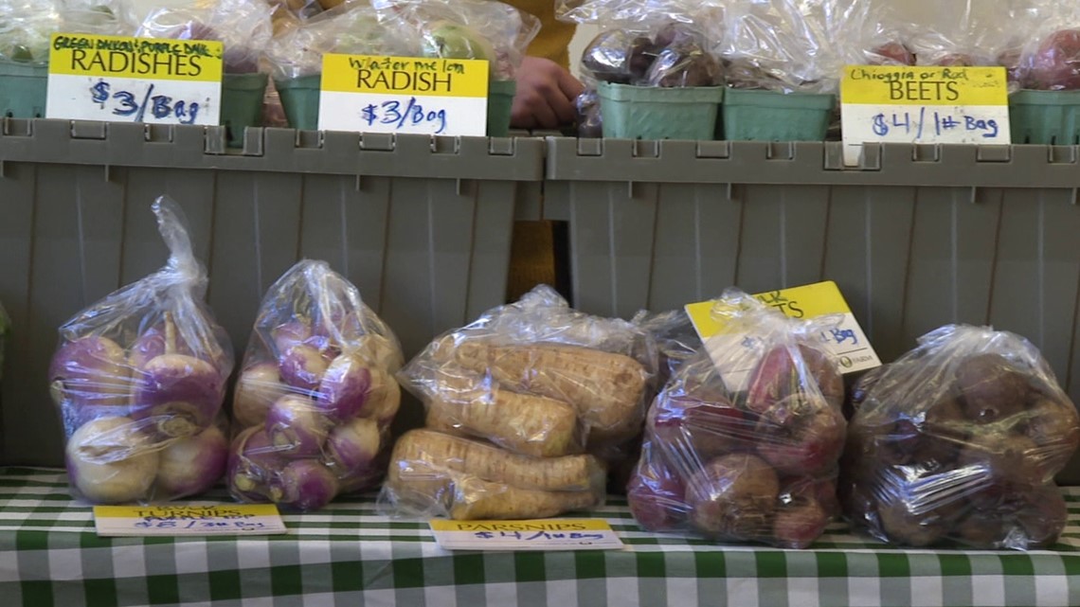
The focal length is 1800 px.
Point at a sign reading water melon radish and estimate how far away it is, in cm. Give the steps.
Location: (403, 95)
Endpoints: (321, 93), (485, 98)
Span in the image = √((485 − 321)² + (98 − 93)²) = 164 px
Real span ≈ 16.5 cm
Depth = focal length × real span / span in the image = 1800 × 16.5 / 164 = 181.1 cm
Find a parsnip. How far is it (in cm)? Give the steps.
Location: (492, 465)
Endpoints: (394, 452), (603, 477)
Span in the image = √((603 − 394)² + (477 − 452)²) = 210 px
Real span ≈ 20.2 cm
Depth = focal length × real span / span in the image = 1800 × 20.2 / 210 = 173.1 cm
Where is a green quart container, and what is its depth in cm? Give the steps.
Location: (658, 112)
Endpoints: (601, 110), (718, 113)
Span in the image = √((718 − 601)² + (113 − 110)²) = 117 px
Real span ≈ 11.9 cm
Depth = focal length × real span / span in the image = 1800 × 11.9 / 117 = 183.1 cm
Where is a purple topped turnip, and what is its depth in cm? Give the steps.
Location: (111, 460)
Endpoints: (71, 437), (152, 484)
Span in the image = √((152 − 71)² + (484 − 437)²) = 94 px
Real span ≈ 8.7 cm
Depth = focal length × real span / span in the image = 1800 × 8.7 / 94 = 166.6 cm
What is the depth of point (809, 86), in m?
1.851
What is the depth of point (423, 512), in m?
1.711
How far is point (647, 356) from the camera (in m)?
1.818
